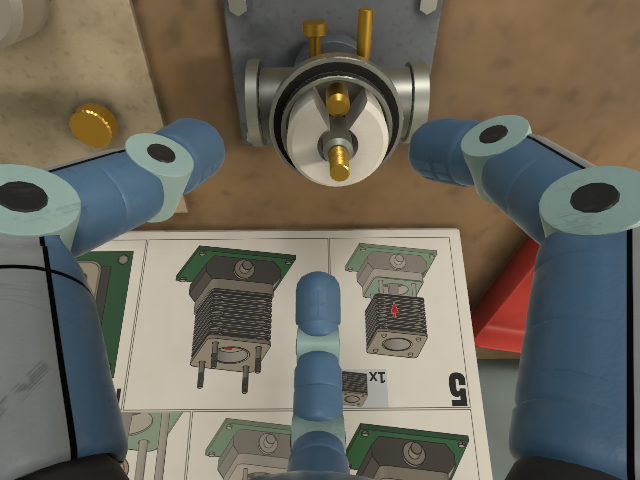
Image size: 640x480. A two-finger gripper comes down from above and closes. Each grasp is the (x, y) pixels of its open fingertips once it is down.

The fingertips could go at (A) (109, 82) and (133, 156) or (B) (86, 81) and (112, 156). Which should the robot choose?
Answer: B

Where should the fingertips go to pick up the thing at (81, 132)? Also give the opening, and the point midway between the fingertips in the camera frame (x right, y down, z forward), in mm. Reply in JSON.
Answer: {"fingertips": [[65, 92], [129, 149]], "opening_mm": 49, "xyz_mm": [-148, -79, 265]}

